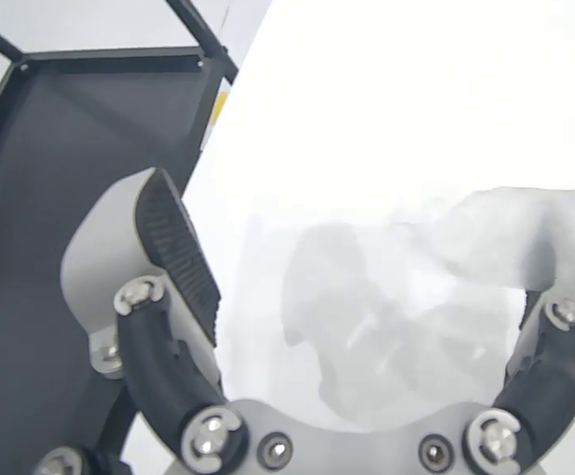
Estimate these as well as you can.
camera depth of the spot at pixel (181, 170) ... 47 centimetres
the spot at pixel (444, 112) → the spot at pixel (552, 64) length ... 6 centimetres
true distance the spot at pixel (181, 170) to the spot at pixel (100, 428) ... 41 centimetres
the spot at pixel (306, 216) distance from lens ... 19 centimetres
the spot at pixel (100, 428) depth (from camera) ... 8 centimetres
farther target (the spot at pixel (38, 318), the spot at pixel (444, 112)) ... The spot at pixel (38, 318)
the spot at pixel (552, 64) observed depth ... 17 centimetres
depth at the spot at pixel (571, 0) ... 17 centimetres
